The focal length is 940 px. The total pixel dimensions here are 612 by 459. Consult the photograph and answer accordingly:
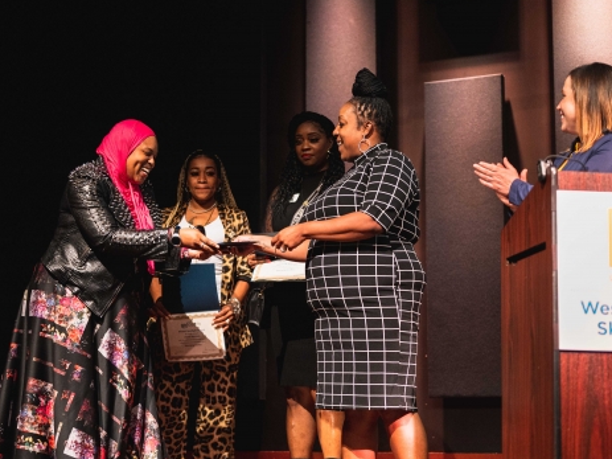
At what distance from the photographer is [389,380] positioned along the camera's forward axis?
3178 millimetres

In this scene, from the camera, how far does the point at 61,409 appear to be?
140 inches

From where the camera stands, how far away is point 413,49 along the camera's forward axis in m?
5.02

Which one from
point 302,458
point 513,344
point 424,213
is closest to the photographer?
point 513,344

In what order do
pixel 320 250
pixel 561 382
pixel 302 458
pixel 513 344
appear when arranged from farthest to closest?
pixel 302 458 > pixel 320 250 > pixel 513 344 > pixel 561 382

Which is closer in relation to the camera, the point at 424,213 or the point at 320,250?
the point at 320,250

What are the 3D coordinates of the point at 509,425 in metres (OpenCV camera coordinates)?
(0.61, 0.59, 2.85)

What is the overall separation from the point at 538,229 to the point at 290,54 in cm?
304

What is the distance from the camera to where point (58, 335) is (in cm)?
359

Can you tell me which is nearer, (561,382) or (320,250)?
(561,382)

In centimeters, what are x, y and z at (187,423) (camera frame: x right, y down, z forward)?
(-60, 97, 470)

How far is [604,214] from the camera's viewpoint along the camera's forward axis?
233 cm

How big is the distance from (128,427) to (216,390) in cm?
72

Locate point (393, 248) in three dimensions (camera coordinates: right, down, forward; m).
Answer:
(0.31, 0.06, 3.32)

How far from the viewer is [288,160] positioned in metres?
4.47

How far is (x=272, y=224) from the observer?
14.2ft

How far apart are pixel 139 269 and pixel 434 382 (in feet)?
5.34

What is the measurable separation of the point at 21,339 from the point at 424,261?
2.13 metres

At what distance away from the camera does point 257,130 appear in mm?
5205

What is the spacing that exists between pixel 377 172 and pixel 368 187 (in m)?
0.06

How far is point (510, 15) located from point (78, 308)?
2.66 metres

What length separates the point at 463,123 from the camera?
4679 millimetres

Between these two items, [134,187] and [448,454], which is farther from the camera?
[448,454]
